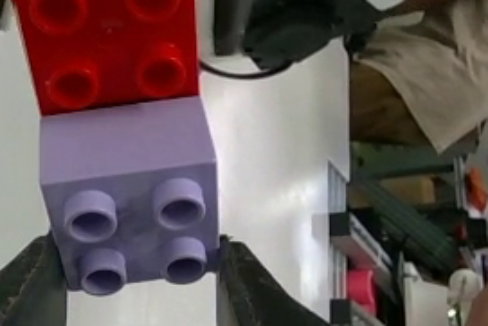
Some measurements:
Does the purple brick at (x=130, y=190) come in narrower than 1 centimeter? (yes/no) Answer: no
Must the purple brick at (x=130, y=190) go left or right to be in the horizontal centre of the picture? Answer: right
